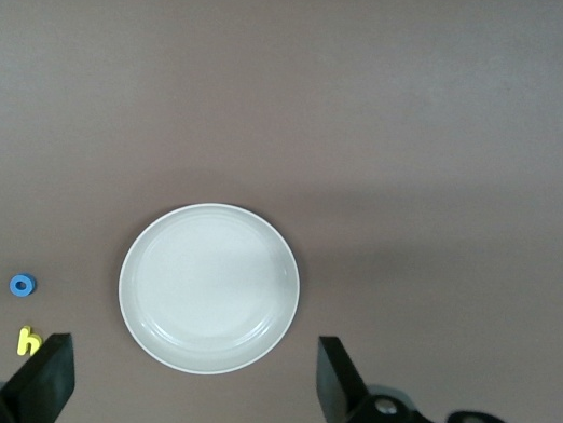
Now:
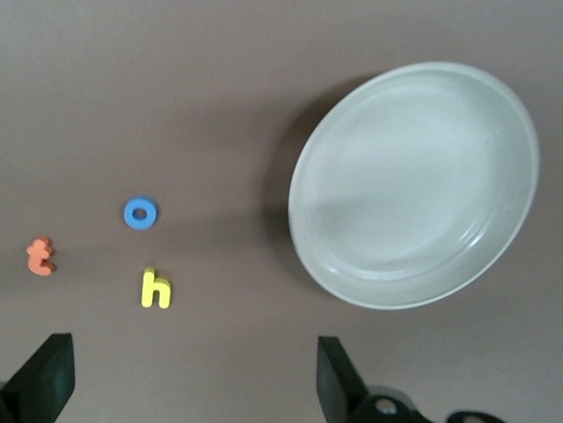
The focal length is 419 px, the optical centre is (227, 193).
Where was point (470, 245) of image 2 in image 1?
[262, 333]
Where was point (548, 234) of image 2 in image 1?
[328, 328]
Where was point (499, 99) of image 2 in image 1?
[268, 229]
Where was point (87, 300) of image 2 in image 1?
out of view
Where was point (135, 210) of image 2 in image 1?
[18, 283]
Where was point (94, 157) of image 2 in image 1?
out of view
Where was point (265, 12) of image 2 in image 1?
[113, 161]
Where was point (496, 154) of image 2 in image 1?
[277, 266]
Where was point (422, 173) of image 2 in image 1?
[224, 274]
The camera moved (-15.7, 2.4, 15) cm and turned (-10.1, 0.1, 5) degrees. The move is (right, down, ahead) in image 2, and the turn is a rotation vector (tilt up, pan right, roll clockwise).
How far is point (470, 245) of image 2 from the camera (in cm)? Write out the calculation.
Match in image 1: (262, 333)
Lens distortion: small
With the camera's turn undone = (262, 333) rotated by (10.1, -0.1, -5) degrees = (268, 251)
Shift in x = 268 - 470 = -202 px
Pixels from centre = 268 - 227 = 41 px
Depth = (focal length * move right - pixels from centre * move ahead) / shift = (419 * (-15.7) - 41 * 15) / (-202) = (-6578.3 - 615) / (-202) = -7193.3 / (-202) = 35.6 cm
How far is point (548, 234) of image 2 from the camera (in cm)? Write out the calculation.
Match in image 1: (328, 328)
Lens distortion: small
With the camera's turn undone = (328, 328) rotated by (10.1, -0.1, -5) degrees = (331, 241)
Shift in x = 331 - 548 = -217 px
Pixels from centre = 331 - 227 = 104 px
Depth = (focal length * move right - pixels from centre * move ahead) / shift = (419 * (-15.7) - 104 * 15) / (-217) = (-6578.3 - 1560) / (-217) = -8138.3 / (-217) = 37.5 cm
